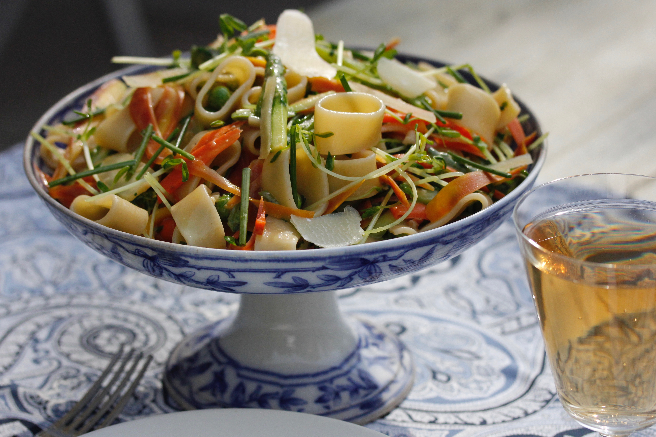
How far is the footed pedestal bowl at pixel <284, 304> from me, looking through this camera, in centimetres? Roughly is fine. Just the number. 46
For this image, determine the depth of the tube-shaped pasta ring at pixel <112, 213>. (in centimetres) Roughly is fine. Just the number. 39
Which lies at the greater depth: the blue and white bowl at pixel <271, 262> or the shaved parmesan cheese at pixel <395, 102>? shaved parmesan cheese
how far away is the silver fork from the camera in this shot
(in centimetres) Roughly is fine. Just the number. 43
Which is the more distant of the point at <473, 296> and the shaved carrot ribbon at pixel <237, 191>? point at <473, 296>
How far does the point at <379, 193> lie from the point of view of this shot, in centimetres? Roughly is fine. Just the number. 41
